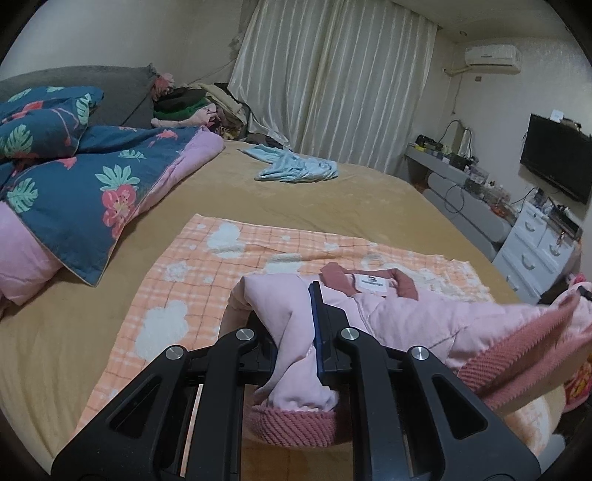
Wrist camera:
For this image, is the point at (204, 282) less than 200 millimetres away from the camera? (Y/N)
N
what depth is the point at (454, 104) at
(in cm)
Approximately 206.9 centimetres.
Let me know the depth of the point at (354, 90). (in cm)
The point at (354, 90) sits about 219.3 centimetres away.
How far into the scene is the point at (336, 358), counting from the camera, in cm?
It's 7.2 centimetres away.
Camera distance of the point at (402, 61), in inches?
Estimated at 75.8 inches.
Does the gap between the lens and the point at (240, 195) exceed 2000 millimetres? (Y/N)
N
